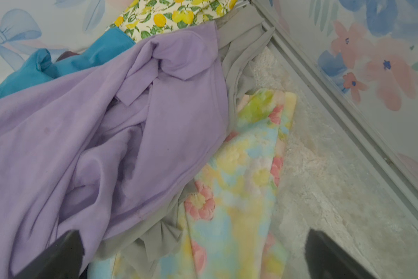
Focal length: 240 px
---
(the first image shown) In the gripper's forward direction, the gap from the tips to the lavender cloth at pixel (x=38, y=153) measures 0.139 metres.
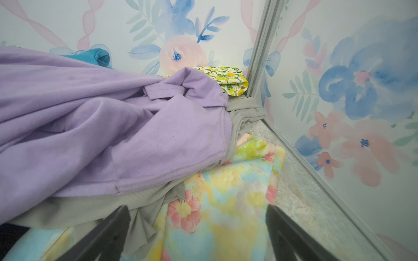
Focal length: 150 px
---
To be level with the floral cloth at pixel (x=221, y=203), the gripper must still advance 0.063 metres.
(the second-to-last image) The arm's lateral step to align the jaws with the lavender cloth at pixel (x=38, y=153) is 0.158 metres to the left.
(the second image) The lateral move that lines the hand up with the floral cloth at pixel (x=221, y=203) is 0.031 metres to the right.
